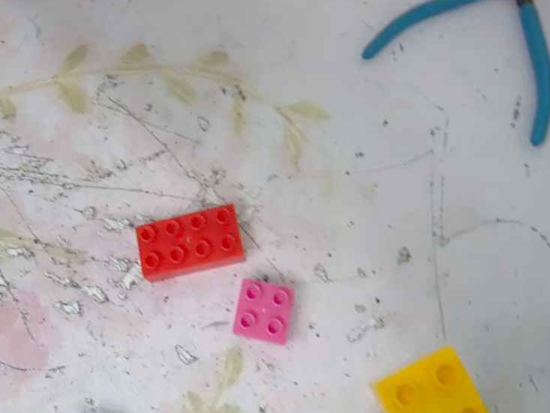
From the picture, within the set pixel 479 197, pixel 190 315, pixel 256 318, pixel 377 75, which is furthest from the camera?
pixel 377 75

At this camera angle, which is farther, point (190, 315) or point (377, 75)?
point (377, 75)

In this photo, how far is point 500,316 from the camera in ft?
1.026

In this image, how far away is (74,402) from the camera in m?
0.295

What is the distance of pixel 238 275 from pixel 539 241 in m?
0.180

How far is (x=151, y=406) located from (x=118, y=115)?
0.186 metres

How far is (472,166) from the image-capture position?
1.112 ft

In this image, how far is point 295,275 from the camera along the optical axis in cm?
31.9

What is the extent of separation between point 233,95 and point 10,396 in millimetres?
239

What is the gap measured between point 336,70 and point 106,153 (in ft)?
0.534

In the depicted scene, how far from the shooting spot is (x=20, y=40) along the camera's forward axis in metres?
0.369

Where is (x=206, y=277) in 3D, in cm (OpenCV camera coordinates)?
(-4.5, 4.3, 31.9)

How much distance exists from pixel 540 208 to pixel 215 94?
21.3cm

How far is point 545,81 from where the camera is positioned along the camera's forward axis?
344 millimetres

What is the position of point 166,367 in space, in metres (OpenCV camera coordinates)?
(-0.069, 0.095, 0.302)

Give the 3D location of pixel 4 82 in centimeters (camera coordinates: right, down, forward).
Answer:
(-19.9, -8.4, 36.0)

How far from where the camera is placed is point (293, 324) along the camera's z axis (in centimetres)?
31.1

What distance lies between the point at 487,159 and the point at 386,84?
0.076 m

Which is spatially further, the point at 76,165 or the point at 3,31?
the point at 3,31

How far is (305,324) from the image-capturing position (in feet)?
1.020

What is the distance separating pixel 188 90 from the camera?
1.168 ft

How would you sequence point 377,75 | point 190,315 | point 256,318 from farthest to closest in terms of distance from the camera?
point 377,75 → point 190,315 → point 256,318

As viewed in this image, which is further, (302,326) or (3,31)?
(3,31)
